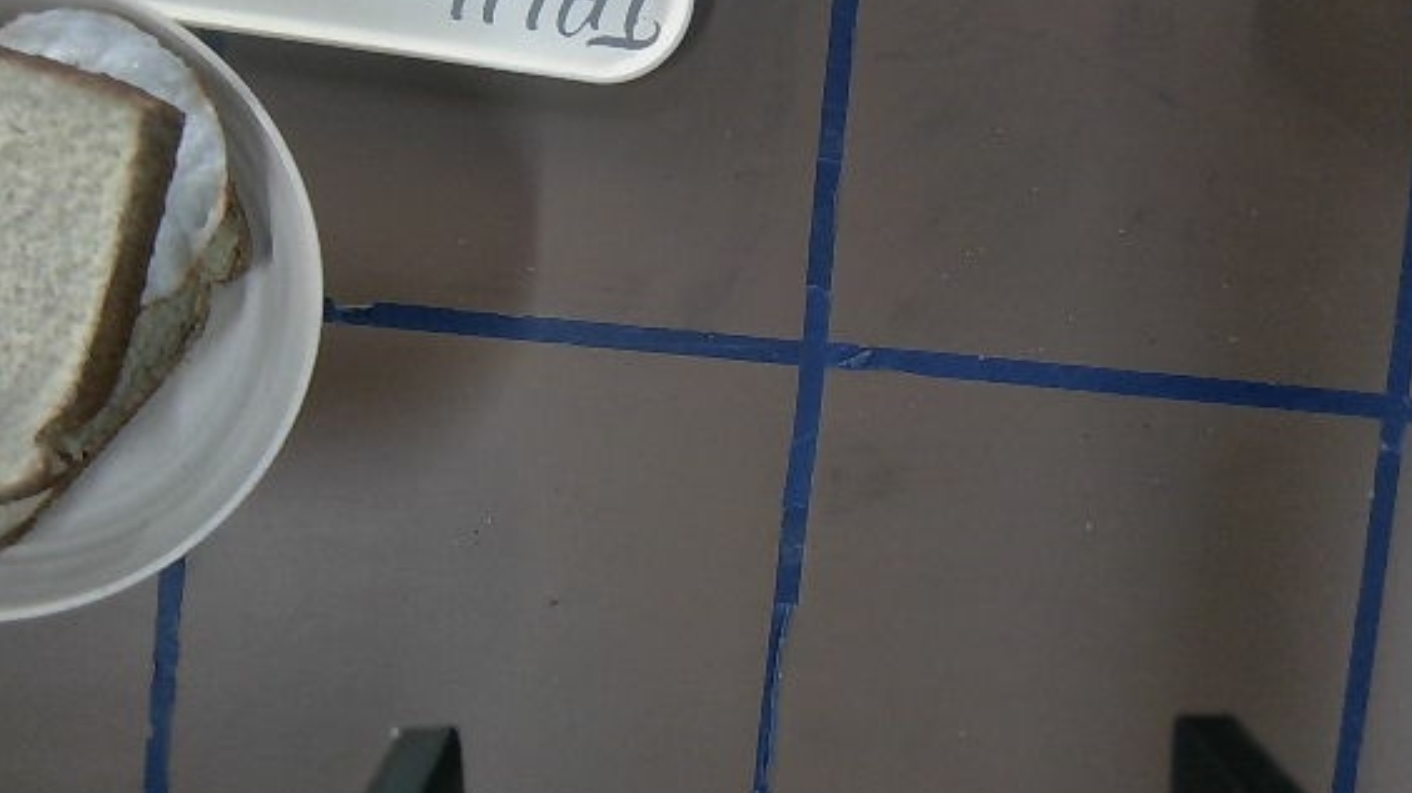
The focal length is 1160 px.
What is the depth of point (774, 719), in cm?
47.2
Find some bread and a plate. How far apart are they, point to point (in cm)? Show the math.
Bread: pixel (43, 153), depth ≈ 33.6 cm
Plate: pixel (199, 446), depth ≈ 41.1 cm
Offset across the image ≈ 9.3 cm
Depth offset = 41.1 - 33.6 = 7.5 cm
Total distance = √(offset across the image² + depth offset²) = √(9.3² + 7.5²) = 11.9 cm
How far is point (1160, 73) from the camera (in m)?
0.460
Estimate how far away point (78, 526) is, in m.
0.408
